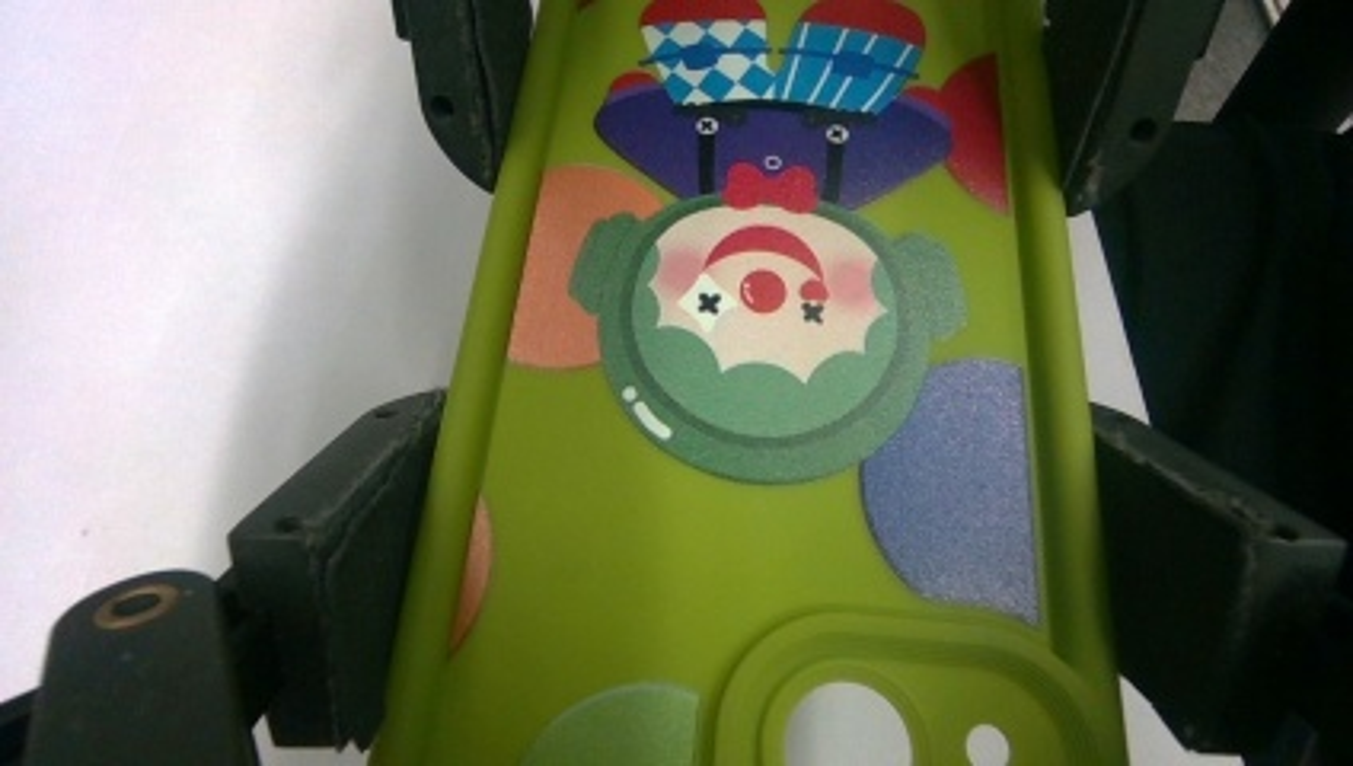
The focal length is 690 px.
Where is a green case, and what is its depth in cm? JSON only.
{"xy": [757, 566], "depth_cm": 7.1}
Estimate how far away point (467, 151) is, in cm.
9.1
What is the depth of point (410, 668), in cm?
6.9
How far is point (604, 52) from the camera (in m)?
0.102
